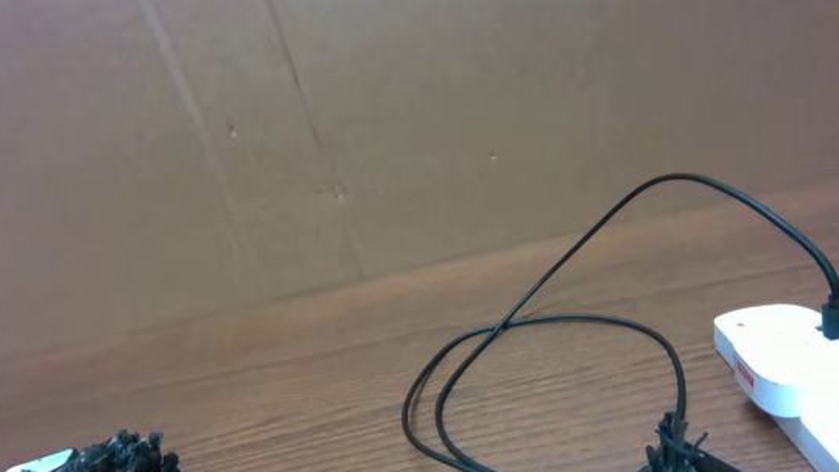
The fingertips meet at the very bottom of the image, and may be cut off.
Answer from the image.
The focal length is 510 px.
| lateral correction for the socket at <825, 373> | right |
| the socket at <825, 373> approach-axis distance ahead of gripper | 14 centimetres |
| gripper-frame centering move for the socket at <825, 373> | 21 centimetres right, 8 centimetres down |
